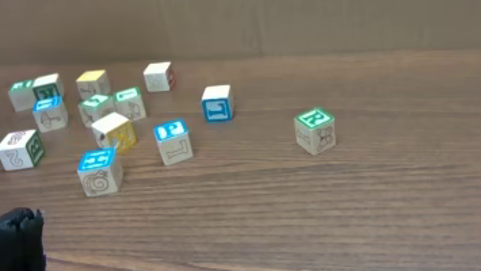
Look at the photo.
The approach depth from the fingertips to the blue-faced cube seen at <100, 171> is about 24.7 centimetres.
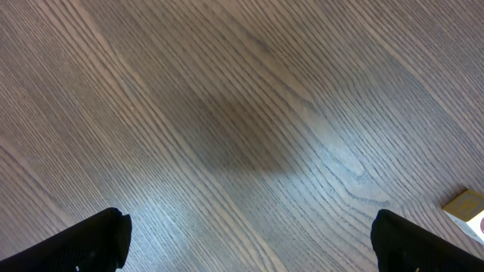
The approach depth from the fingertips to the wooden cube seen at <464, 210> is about 9.0 centimetres.
